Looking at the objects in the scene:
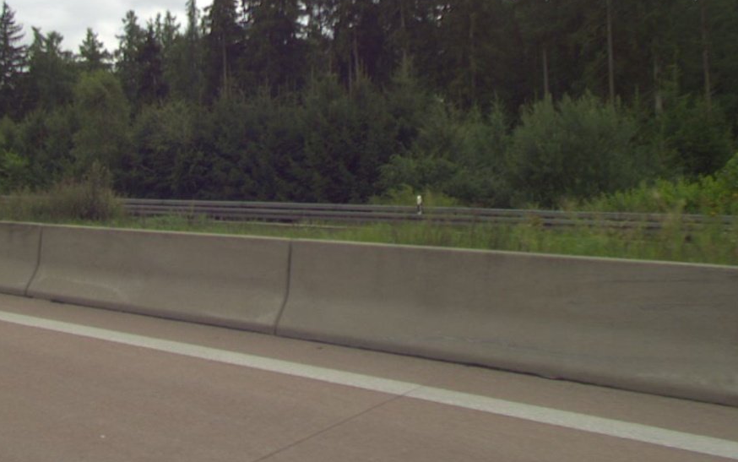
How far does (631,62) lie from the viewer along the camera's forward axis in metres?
80.2

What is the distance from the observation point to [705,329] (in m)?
5.95

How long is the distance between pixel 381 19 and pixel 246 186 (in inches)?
1347

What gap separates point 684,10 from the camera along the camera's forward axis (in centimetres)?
7632

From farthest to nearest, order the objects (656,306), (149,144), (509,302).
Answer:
1. (149,144)
2. (509,302)
3. (656,306)

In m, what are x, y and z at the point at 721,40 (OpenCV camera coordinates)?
(28.05, -15.28, 75.52)

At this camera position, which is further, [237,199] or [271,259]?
[237,199]

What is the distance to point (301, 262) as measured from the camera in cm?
745

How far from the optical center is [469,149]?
4873 cm

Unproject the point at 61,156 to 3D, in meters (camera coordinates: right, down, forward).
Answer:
(-22.56, -5.16, 59.13)

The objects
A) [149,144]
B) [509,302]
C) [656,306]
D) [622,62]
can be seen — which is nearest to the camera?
[656,306]

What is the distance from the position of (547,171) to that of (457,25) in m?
40.2

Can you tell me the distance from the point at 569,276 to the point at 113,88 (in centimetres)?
5351

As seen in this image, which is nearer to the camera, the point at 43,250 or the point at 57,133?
the point at 43,250

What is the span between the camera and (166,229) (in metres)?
9.18

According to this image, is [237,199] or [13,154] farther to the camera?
[13,154]

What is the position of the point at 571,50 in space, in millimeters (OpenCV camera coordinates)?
(16565, -14890, 75170)

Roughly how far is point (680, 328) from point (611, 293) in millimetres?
443

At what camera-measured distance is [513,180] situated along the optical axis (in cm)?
4771

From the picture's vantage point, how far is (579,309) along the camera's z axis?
20.6 ft

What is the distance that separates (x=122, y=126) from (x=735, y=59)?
4956 cm

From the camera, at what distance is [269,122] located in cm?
5182

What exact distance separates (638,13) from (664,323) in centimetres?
6960
